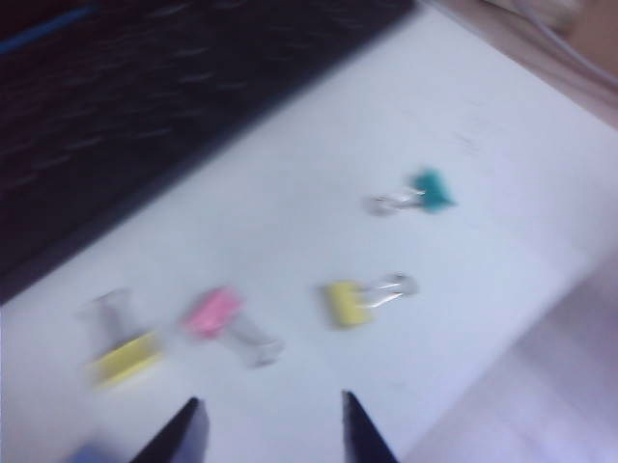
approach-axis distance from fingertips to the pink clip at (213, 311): 0.119 m
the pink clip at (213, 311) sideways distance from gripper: left by 0.047 m
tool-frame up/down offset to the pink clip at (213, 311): down by 0.071 m
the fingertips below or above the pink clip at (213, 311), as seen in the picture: below
